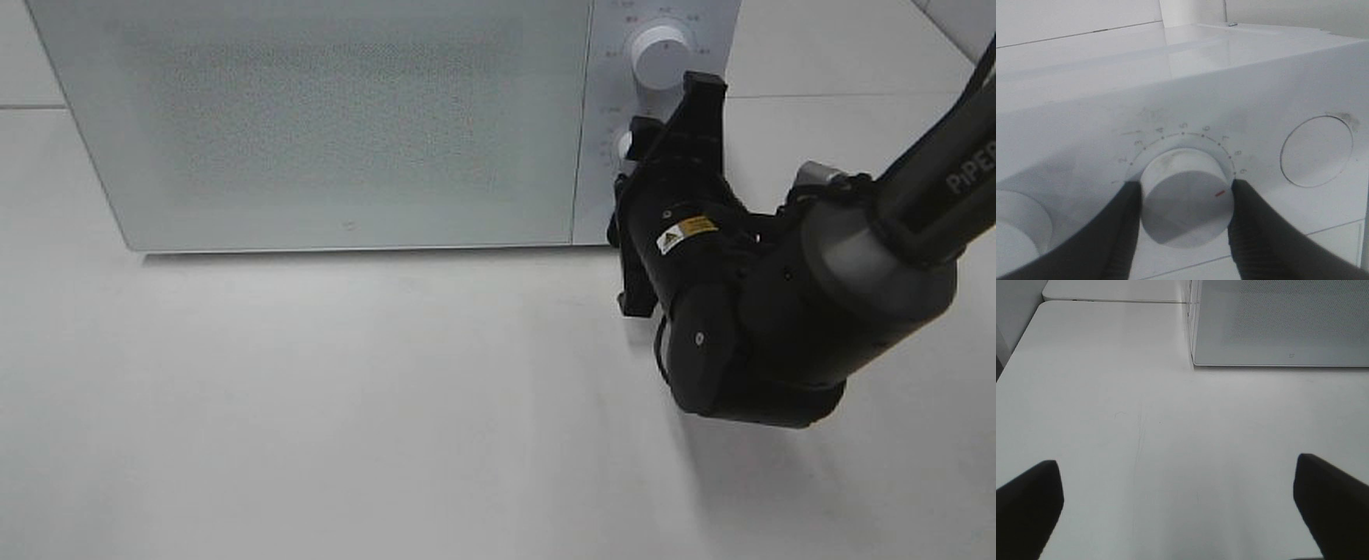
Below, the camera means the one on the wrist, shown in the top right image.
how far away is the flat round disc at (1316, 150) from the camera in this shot 14.1 cm.
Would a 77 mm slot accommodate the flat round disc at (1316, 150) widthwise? Yep.
